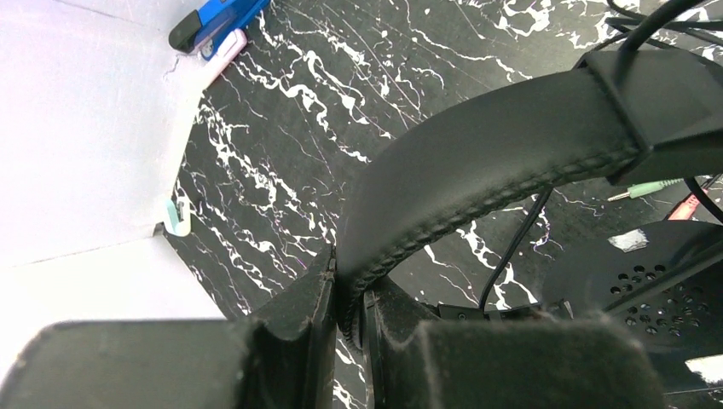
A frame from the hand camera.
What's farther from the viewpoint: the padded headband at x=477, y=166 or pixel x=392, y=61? pixel x=392, y=61
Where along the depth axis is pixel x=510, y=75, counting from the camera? 31.6cm
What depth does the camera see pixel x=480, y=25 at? 32.4cm
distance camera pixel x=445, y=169 8.0cm
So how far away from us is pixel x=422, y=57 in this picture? 35.9cm
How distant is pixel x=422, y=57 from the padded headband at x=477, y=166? 31.8cm
